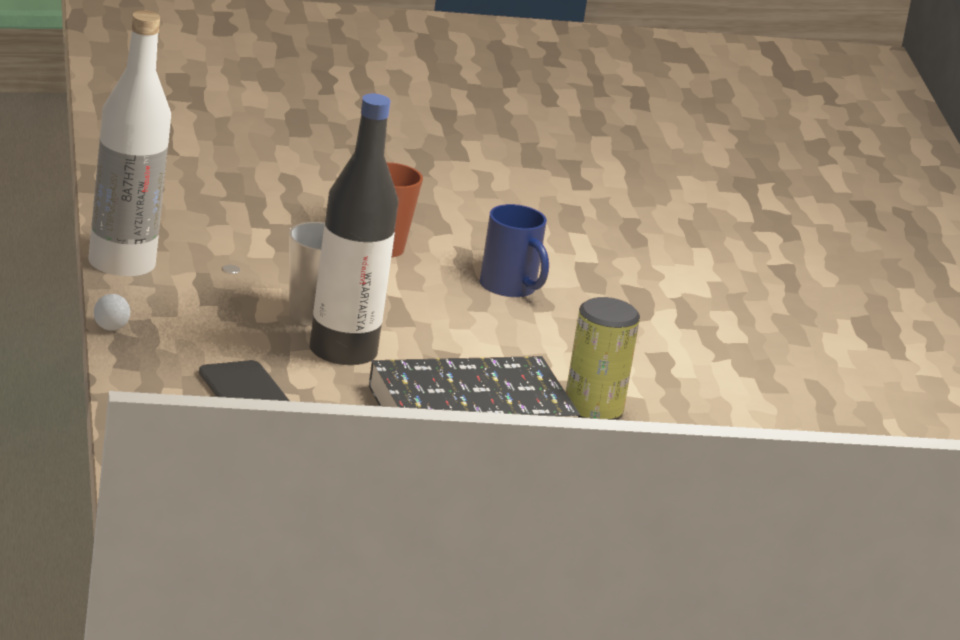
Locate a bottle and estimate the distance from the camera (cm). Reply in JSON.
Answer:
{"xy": [131, 161], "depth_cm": 403.3}

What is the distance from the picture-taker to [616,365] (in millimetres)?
3906

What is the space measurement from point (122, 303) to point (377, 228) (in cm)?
29.4

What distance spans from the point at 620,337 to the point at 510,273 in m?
0.308

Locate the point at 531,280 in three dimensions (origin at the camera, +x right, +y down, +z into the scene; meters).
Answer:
(0.059, -0.045, 4.168)

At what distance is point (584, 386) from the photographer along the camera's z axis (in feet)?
12.859

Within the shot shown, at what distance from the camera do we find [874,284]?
14.243 feet

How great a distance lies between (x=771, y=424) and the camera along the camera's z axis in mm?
3987

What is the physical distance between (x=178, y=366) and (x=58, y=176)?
2.169 m

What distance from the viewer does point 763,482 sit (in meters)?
3.531

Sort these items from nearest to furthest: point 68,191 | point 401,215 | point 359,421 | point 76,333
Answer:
point 359,421, point 401,215, point 76,333, point 68,191

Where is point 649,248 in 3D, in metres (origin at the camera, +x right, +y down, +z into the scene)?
(0.202, -0.085, 4.347)

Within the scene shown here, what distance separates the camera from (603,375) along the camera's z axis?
12.822 ft

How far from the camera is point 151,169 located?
4046 millimetres

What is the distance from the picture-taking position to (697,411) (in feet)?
13.094

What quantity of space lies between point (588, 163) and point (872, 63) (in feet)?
1.978

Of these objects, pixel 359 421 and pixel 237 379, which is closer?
pixel 359 421

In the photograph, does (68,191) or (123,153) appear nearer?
(123,153)
